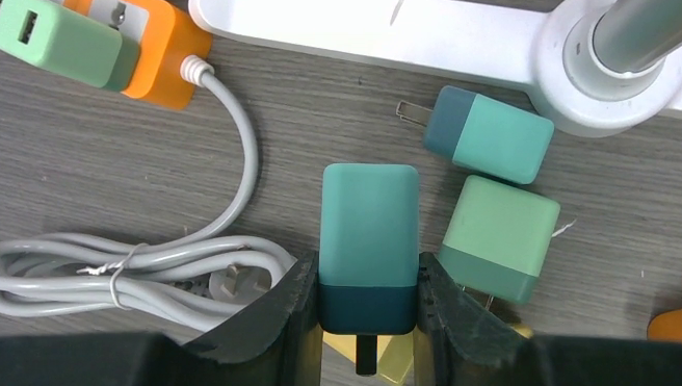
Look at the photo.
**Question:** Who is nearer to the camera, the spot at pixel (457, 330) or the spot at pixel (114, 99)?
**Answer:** The spot at pixel (457, 330).

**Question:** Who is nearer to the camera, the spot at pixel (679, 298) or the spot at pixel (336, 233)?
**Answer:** The spot at pixel (336, 233).

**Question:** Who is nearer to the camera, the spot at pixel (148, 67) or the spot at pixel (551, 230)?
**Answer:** The spot at pixel (551, 230).

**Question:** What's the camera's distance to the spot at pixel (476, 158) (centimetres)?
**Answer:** 16.9 centimetres.

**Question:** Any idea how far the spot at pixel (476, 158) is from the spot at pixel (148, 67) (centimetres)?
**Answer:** 15.9 centimetres.

